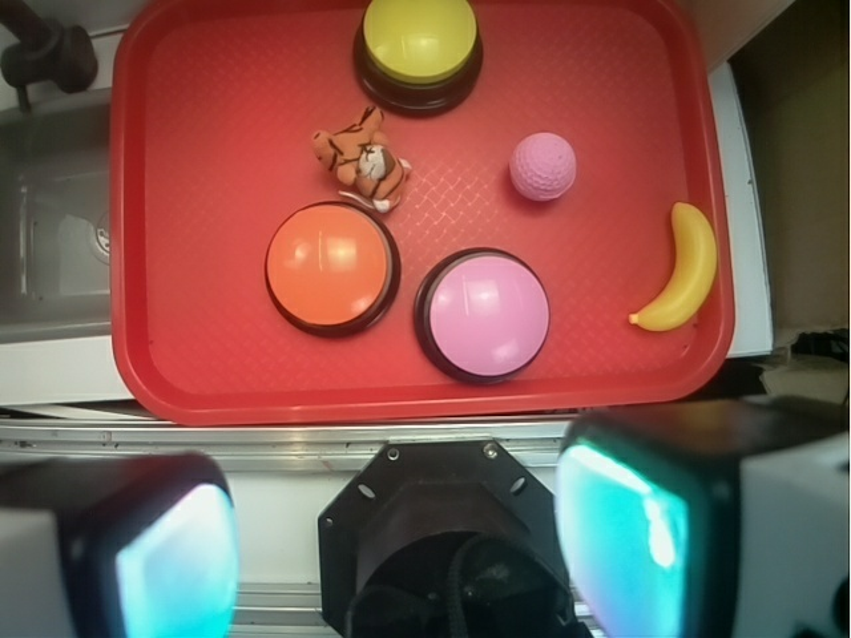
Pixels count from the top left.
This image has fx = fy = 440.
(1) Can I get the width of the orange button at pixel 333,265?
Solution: Something like 8 centimetres.
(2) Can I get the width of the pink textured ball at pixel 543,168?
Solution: Something like 4 centimetres.
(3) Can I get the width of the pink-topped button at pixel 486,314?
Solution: Something like 8 centimetres.
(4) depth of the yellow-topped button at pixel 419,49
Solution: That's 27 centimetres.
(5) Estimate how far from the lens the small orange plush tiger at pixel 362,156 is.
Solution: That's 27 centimetres.
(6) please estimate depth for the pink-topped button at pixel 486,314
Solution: Around 26 centimetres.
